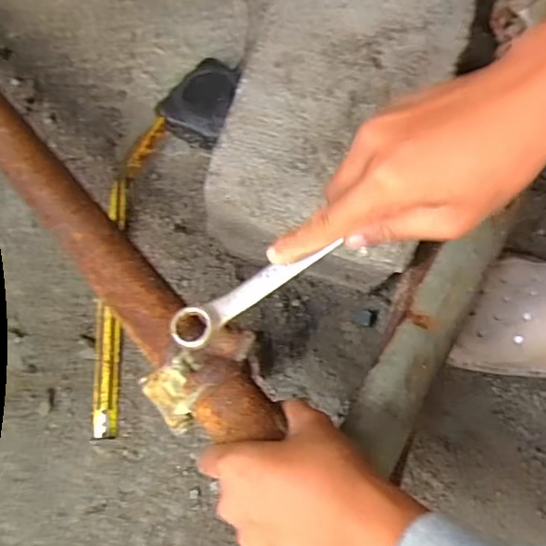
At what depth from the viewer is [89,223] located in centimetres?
42.5

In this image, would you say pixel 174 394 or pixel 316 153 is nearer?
pixel 174 394

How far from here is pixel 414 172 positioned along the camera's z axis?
10.50 inches

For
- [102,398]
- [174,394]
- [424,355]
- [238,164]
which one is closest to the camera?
[174,394]

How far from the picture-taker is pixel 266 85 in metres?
0.478

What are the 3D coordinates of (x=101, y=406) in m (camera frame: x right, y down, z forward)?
(-0.161, 0.125, 0.512)

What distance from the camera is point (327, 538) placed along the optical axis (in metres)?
0.282

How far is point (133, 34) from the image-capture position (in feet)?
2.104

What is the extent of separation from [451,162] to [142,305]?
0.770 feet

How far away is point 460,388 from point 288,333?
0.172m

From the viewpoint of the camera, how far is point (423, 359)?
41.1 cm

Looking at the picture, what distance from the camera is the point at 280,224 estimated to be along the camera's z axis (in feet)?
1.459

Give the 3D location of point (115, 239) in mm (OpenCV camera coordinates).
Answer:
(-122, -26, 422)

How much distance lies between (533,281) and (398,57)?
0.240 meters

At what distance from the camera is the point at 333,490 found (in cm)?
28.4

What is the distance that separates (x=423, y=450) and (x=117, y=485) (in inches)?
11.14

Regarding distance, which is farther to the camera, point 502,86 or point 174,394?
point 174,394

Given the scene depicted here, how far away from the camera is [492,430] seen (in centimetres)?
51.1

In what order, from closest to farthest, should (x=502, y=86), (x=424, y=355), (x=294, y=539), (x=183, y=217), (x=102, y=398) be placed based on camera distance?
(x=502, y=86) → (x=294, y=539) → (x=424, y=355) → (x=102, y=398) → (x=183, y=217)

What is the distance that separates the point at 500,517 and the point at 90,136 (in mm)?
562

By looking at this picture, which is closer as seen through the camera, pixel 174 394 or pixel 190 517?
pixel 174 394

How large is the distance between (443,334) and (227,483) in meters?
0.200

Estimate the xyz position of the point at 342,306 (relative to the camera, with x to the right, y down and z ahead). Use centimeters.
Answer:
(7.0, 3.4, 54.7)
